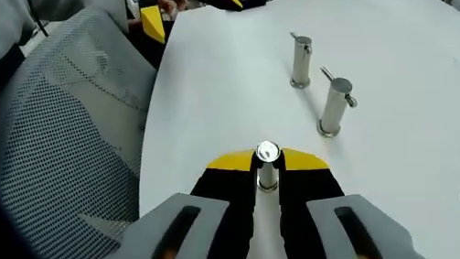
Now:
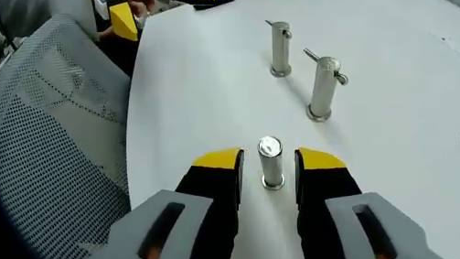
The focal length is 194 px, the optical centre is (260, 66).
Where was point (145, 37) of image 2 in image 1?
[174, 34]
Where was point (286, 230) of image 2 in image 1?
[275, 231]
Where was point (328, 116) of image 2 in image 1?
[337, 133]
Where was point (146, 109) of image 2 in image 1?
[169, 102]
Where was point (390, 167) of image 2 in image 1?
[384, 190]
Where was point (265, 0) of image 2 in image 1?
[295, 8]
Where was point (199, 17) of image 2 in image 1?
[227, 20]
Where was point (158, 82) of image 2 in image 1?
[183, 79]
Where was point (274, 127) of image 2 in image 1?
[286, 136]
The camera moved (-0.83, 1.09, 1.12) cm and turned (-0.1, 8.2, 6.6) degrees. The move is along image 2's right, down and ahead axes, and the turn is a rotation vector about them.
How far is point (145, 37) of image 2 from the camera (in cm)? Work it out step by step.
Match in image 1: (174, 34)
Lens distortion: too large to triangulate
Depth by eye ≈ 36.4 cm
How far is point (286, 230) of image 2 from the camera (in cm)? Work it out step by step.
Match in image 1: (275, 231)
Lens distortion: too large to triangulate
Depth by eye ≈ 10.2 cm
